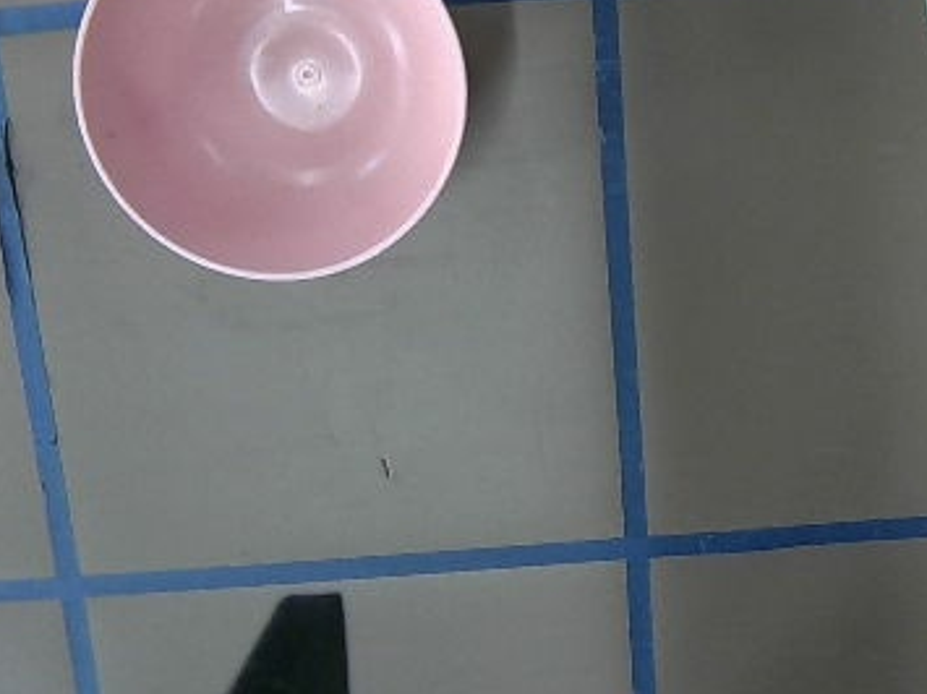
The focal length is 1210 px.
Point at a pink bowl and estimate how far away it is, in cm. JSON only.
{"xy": [267, 61], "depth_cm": 46.0}
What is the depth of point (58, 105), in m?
0.470
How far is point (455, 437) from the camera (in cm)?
50.1
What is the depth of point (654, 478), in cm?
50.7
